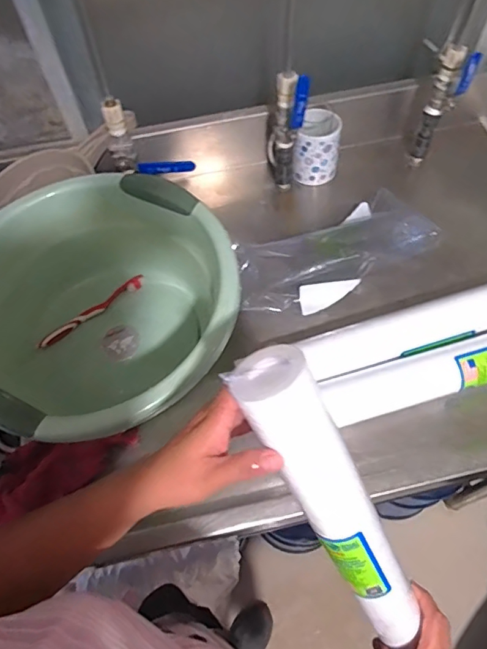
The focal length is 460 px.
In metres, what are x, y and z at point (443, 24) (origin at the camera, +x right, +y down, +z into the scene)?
(0.347, -0.523, 0.806)

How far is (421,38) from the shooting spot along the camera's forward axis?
82.5 centimetres

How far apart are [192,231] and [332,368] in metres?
0.257

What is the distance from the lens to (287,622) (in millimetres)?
1247

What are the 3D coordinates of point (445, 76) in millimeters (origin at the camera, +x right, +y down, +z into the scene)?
(302, -372, 693)

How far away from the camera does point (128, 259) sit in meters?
0.710

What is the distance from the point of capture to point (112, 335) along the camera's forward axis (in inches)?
26.93

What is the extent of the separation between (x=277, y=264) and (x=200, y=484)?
0.429m

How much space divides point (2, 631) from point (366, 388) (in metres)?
0.444

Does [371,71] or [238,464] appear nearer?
[238,464]

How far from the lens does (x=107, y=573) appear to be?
0.794m

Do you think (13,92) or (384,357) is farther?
(13,92)

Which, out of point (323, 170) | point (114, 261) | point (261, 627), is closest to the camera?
point (114, 261)

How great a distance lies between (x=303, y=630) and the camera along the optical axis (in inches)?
48.28

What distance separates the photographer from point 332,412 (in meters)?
0.580

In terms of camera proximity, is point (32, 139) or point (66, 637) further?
point (32, 139)

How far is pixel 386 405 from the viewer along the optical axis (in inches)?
23.33

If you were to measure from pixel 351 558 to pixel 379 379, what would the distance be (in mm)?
238

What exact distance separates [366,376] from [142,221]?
1.246ft

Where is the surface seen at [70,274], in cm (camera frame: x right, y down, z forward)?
(-25.7, -7.5, 69.0)

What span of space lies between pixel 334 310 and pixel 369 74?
2.131ft

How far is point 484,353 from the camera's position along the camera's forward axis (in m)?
0.581

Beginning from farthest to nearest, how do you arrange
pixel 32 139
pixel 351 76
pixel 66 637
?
pixel 351 76
pixel 32 139
pixel 66 637
